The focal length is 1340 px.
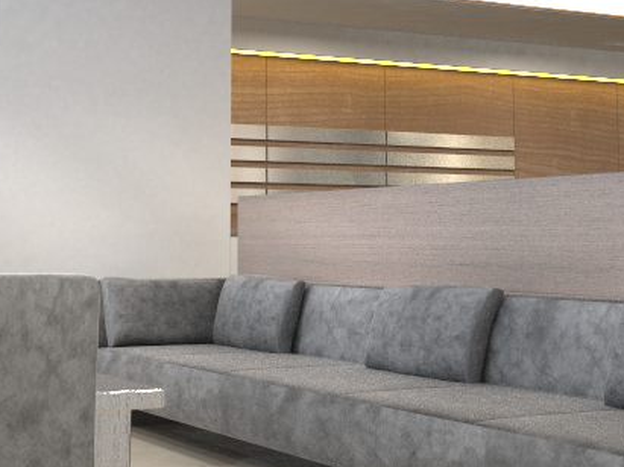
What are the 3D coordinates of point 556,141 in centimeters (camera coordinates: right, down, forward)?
(176, -66, 969)

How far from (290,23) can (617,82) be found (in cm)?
288

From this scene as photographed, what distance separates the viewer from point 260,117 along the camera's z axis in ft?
27.9

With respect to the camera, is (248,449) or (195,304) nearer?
(248,449)

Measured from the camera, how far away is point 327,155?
8727 millimetres

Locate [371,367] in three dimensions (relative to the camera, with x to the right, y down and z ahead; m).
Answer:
(0.21, 0.47, 4.77)

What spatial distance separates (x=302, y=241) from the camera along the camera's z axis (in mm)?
5848

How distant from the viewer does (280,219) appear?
603 centimetres

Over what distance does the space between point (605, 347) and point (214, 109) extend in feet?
11.2

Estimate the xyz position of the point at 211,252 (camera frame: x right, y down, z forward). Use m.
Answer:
(-0.52, 0.10, 6.91)

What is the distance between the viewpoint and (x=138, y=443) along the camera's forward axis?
532 cm

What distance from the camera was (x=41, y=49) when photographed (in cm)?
646

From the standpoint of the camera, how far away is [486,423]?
3.41 metres

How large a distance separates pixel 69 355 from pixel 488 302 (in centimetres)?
322

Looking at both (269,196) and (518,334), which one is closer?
(518,334)

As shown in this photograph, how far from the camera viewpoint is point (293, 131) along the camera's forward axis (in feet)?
28.2

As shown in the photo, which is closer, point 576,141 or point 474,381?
point 474,381

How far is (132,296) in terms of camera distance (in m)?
5.81

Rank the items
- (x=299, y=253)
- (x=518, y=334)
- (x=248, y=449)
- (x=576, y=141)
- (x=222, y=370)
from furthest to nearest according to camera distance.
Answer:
(x=576, y=141) > (x=299, y=253) > (x=248, y=449) > (x=222, y=370) > (x=518, y=334)

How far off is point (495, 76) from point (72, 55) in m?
3.81

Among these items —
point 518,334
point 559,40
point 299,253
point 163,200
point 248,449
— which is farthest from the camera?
point 559,40

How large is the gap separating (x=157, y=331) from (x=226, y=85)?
1676 millimetres

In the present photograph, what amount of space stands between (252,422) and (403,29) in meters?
4.75
